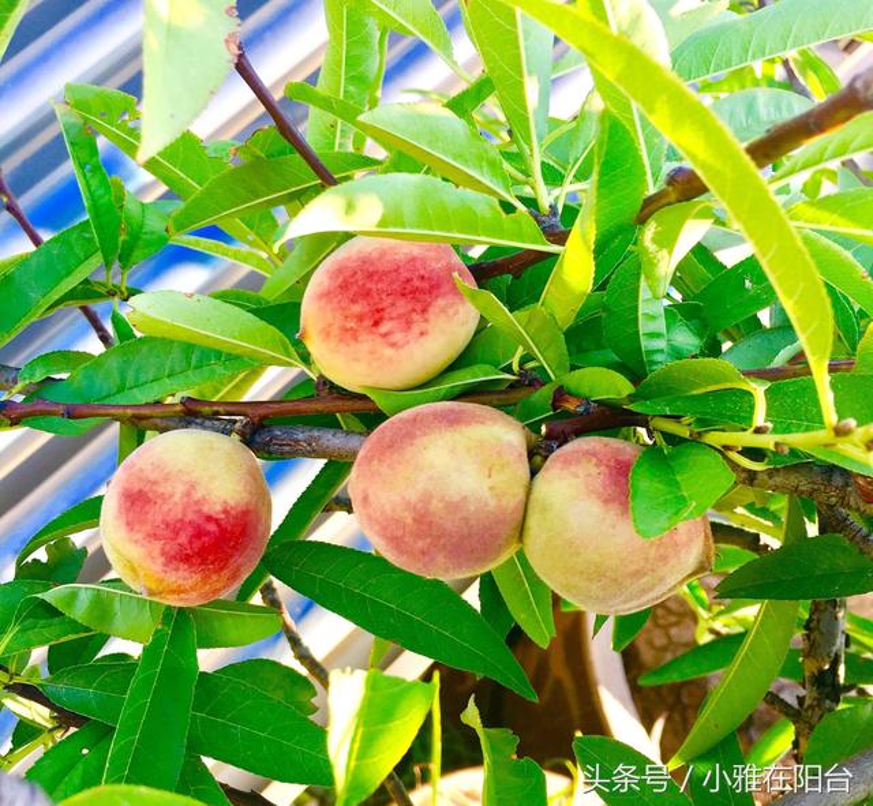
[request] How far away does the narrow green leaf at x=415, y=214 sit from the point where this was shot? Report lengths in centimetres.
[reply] 45.0 centimetres
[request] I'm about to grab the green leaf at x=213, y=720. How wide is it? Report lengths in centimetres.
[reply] 3.6 centimetres
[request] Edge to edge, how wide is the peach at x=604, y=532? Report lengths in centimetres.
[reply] 6.2 centimetres
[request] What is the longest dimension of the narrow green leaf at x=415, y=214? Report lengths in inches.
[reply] 3.3 inches
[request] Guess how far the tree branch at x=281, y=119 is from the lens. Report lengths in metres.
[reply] 0.538 metres
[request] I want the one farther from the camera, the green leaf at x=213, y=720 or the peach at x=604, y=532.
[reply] The green leaf
